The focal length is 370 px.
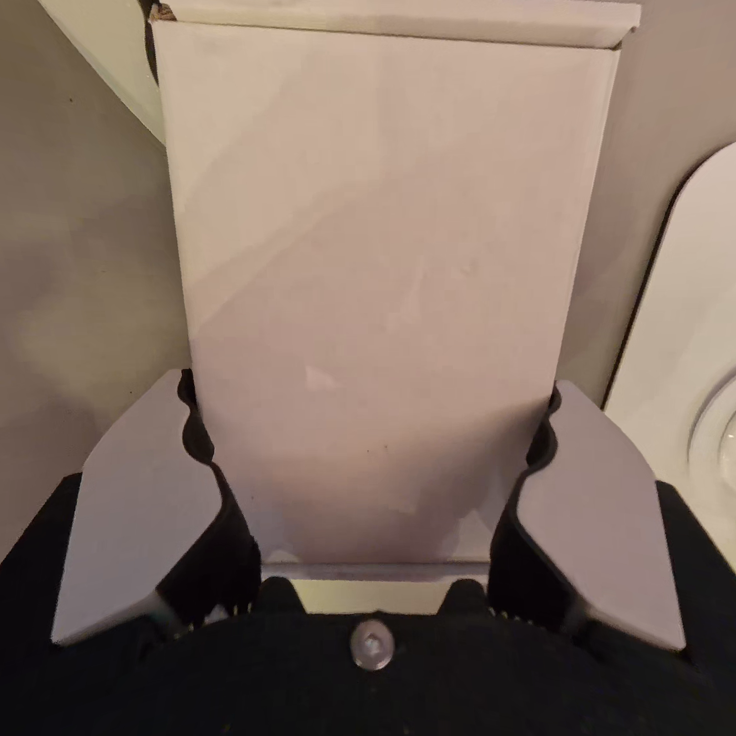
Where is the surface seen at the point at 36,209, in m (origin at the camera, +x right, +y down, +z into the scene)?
(-0.123, -0.058, 0.142)

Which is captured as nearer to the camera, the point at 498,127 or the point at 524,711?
the point at 524,711

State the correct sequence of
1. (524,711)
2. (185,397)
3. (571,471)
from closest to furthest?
(524,711) → (571,471) → (185,397)

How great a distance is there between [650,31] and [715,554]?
6.71 inches

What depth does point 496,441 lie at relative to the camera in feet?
0.362

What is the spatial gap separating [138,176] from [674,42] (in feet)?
0.646

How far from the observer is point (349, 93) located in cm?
8.8

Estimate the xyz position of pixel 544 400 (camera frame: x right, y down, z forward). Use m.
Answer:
(0.052, 0.010, 0.107)

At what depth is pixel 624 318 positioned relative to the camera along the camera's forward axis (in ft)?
0.520

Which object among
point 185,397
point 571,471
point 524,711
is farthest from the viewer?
point 185,397

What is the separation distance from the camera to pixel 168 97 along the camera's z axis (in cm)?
8.8

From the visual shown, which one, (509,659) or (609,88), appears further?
(609,88)

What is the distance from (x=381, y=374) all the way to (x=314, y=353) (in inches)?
0.78

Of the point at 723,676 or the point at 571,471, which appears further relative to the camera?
the point at 571,471

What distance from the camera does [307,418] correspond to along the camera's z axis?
10.7 centimetres

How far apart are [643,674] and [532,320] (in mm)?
78

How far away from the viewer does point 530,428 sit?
109mm

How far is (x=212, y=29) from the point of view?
85 mm

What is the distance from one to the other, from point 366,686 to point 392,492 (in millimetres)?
71

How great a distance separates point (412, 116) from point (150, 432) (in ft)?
0.320

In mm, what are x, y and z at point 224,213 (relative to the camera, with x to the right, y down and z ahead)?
(-35, -37, 94)

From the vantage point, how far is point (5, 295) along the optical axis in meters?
0.148

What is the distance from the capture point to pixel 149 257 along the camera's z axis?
0.484ft
